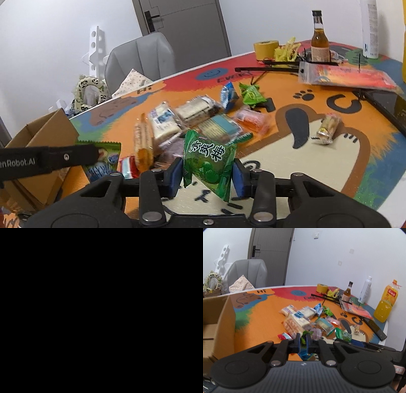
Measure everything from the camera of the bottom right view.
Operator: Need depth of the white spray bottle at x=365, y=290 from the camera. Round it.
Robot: 24 in, roughly.
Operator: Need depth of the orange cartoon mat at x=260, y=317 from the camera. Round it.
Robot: 13 in, roughly.
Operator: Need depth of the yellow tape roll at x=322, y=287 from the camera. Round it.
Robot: 24 in, roughly.
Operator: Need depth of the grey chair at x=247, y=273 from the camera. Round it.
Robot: 35 in, roughly.
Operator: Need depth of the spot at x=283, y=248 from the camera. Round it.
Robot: 64 in, roughly.
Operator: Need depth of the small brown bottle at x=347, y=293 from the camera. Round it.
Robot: 22 in, roughly.
